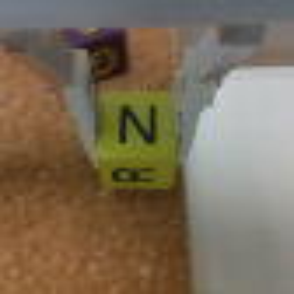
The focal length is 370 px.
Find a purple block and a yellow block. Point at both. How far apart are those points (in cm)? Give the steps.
Purple block: pixel (106, 47), depth ≈ 22.4 cm
Yellow block: pixel (138, 145), depth ≈ 17.4 cm
Difference across the image ≈ 6.3 cm
Depth difference = 22.4 − 17.4 = 5.0 cm
Total distance = √(difference across the image² + depth difference²) = √(6.3² + 5.0²) = 8.0 cm
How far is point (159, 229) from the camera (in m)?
0.20
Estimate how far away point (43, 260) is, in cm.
18.7
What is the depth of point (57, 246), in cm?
19.1
